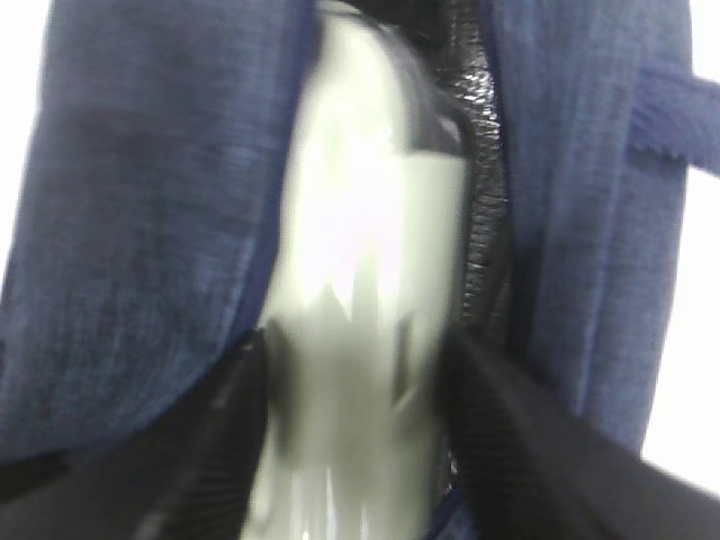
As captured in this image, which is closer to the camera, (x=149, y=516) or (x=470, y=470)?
(x=149, y=516)

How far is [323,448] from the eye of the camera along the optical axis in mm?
100

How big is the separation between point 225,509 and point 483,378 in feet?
0.149

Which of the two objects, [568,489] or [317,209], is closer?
[568,489]

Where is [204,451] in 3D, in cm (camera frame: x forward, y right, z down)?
(7.5, -2.1, 2.7)

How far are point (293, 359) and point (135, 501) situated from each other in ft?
0.139

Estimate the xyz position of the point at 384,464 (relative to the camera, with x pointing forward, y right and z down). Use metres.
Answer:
(0.100, 0.004, 0.039)

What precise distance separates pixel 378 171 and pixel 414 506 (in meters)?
0.062

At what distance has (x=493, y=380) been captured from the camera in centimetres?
9.2

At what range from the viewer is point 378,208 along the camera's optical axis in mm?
98

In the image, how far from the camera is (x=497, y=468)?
80mm

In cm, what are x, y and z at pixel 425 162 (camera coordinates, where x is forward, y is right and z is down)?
(10.0, 1.2, -1.6)

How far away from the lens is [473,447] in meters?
0.093

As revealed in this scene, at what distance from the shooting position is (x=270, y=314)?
0.347ft

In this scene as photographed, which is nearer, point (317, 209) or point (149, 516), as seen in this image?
point (149, 516)

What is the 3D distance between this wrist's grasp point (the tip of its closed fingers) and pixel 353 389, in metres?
0.023

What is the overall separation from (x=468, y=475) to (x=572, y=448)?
26 mm

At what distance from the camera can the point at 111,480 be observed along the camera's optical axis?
6.7 centimetres

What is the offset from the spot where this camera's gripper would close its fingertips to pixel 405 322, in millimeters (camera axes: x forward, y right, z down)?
(-23, 9, -13)

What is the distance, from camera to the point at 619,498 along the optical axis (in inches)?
2.49

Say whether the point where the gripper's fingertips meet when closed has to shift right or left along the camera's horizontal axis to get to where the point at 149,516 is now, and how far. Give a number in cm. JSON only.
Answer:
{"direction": "left", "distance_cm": 2.2}

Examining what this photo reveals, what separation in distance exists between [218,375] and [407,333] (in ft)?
0.110

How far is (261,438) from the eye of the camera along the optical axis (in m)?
0.101

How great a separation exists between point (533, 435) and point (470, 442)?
18mm
